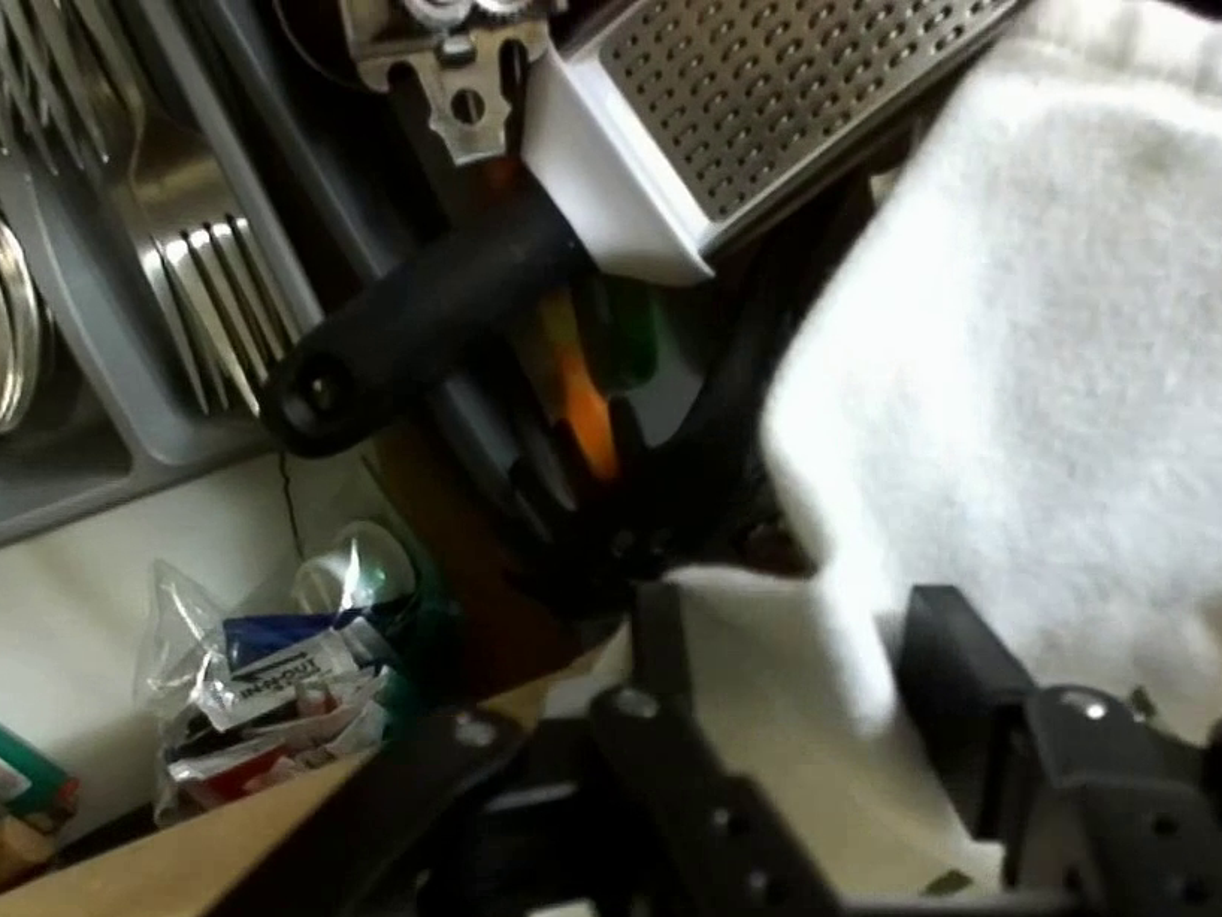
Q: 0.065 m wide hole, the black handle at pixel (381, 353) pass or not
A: yes
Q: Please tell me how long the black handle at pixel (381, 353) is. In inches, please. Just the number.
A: 3.5
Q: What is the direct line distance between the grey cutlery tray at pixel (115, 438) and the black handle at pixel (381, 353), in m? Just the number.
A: 0.100
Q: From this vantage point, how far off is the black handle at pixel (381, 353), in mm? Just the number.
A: 268
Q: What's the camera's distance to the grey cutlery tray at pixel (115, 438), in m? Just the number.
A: 0.317
